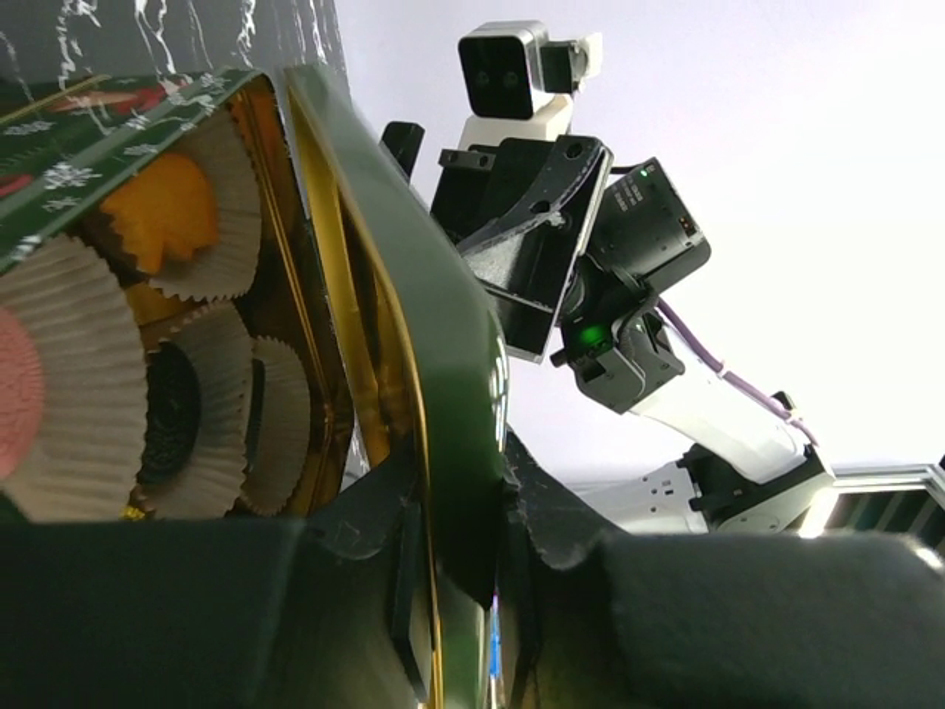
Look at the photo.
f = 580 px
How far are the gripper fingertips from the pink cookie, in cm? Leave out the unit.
10.3

